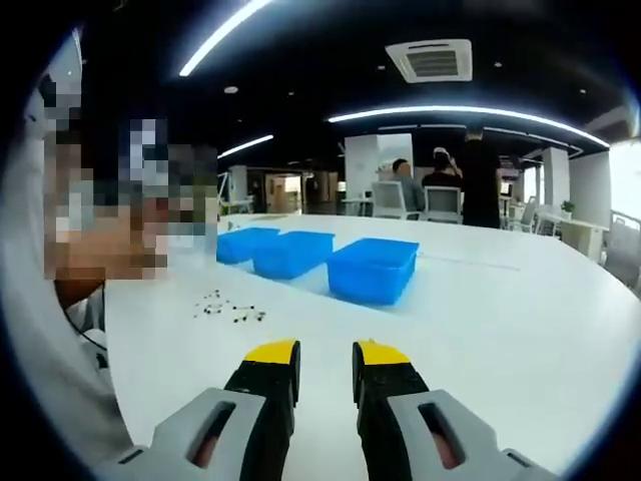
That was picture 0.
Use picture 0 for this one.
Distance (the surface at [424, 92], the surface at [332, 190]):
2.977 m
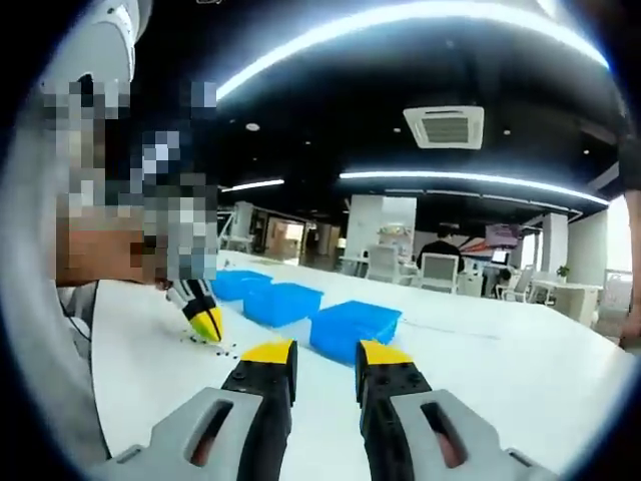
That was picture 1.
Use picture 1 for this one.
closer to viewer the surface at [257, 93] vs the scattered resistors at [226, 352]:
the scattered resistors at [226, 352]
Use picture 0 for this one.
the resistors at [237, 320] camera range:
0.246 m
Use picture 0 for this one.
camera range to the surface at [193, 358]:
0.165 m
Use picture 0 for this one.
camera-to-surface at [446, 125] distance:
3.789 m
